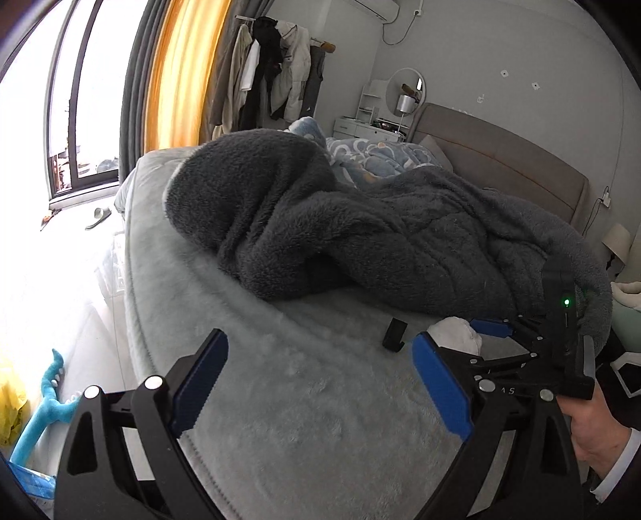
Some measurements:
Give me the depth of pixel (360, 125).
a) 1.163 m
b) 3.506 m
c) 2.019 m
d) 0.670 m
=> c
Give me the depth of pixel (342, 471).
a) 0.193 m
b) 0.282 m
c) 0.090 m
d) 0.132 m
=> d
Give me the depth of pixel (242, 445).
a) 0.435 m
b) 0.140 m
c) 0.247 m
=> b
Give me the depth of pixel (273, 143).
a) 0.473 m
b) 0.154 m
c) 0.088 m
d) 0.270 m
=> d
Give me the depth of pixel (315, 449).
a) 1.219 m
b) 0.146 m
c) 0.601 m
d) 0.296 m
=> b
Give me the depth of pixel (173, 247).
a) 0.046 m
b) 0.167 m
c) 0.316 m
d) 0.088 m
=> c
